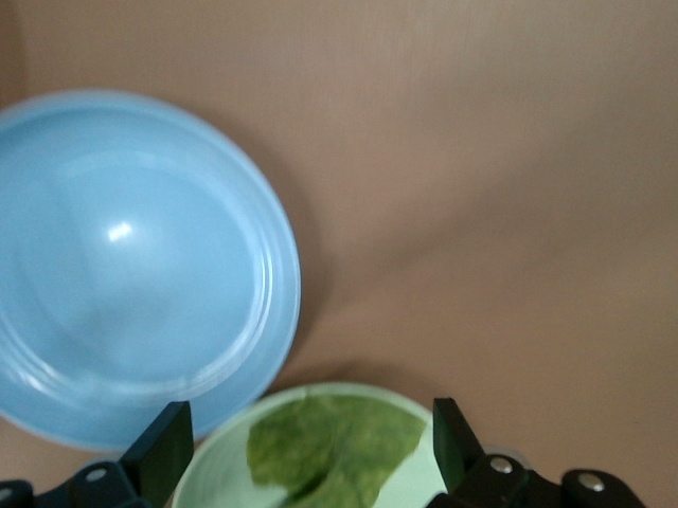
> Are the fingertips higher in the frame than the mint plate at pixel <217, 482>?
Yes.
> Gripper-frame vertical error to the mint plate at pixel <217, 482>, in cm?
In the end effector's frame, the vertical correction needed to align with the mint plate at pixel <217, 482> is 10.0 cm down.
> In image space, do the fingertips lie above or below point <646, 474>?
In the frame, the fingertips are above point <646, 474>.
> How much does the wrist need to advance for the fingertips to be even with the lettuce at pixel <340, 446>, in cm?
The axial distance from the jaws to the lettuce at pixel <340, 446> is 9.4 cm.
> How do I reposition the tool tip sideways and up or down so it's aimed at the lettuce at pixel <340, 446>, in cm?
Pointing the fingers straight at the lettuce at pixel <340, 446> calls for a shift of 1.1 cm to the right and 7.6 cm down.
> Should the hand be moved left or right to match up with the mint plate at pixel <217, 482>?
To center on the mint plate at pixel <217, 482>, the arm must translate left.
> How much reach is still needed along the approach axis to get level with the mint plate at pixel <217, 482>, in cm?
The forward distance from the fingertips along the gripper's pointing direction to the mint plate at pixel <217, 482> is 9.2 cm.
